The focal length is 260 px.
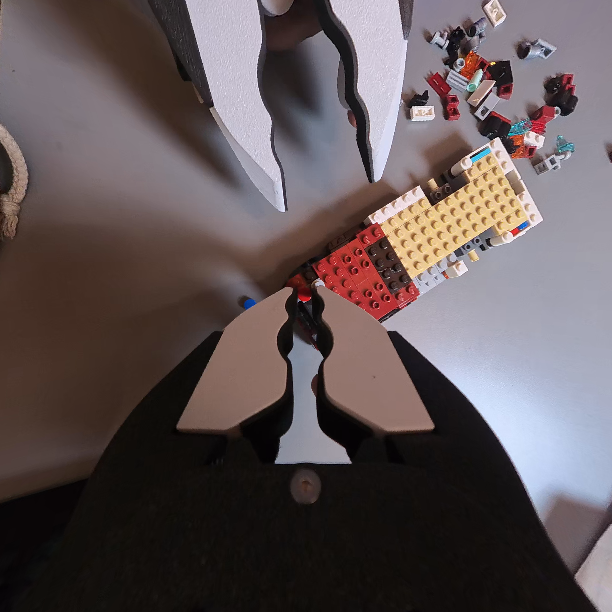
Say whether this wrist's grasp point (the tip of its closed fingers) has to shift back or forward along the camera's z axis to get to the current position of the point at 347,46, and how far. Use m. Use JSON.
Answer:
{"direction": "back", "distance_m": 0.036}

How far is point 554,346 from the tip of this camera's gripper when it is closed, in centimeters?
20.3

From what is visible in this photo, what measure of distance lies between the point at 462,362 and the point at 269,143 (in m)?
0.19

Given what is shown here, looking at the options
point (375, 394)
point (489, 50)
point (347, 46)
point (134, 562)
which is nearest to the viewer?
point (134, 562)

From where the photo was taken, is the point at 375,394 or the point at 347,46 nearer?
the point at 375,394

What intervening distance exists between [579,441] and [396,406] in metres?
0.24

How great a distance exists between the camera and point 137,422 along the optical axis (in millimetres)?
65

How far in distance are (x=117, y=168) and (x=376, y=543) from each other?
0.22 metres

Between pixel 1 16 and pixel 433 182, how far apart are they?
282 millimetres

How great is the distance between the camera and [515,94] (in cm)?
19.4

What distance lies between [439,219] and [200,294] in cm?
16.3

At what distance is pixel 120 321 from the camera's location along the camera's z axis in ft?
0.53

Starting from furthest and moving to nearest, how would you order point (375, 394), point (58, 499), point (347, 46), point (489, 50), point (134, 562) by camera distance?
point (489, 50) > point (58, 499) > point (347, 46) > point (375, 394) > point (134, 562)

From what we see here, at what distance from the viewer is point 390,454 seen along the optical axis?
2.39 inches

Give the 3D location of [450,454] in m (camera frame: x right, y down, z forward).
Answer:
(0.033, 0.034, 0.058)

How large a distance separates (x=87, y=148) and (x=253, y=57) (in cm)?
12.6

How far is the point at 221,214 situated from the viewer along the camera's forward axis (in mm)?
169

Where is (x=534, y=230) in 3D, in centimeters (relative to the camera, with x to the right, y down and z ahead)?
(17.4, -5.8, 19.6)

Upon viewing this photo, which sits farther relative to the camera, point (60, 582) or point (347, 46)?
point (347, 46)

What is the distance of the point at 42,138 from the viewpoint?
15.5 cm

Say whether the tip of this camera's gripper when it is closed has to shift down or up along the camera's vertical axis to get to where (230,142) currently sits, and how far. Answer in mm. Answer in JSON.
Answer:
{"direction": "up", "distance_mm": 69}

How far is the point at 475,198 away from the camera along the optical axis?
0.17m

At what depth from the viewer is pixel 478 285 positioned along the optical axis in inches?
7.50

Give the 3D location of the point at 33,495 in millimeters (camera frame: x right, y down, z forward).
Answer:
(-161, 112, 151)

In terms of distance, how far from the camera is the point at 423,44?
18.5 centimetres

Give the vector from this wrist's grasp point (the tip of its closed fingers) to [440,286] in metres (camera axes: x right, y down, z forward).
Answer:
(0.098, -0.006, 0.043)

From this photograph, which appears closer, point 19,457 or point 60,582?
point 60,582
